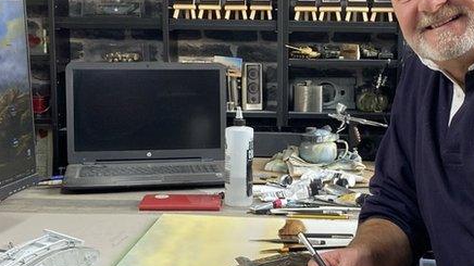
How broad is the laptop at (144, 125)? Best guess: 0.34m.
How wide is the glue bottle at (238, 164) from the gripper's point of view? roughly 0.05m
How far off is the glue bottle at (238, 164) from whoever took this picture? Somewhere near 2.26m.
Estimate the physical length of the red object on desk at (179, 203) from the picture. It comes to about 0.16m.
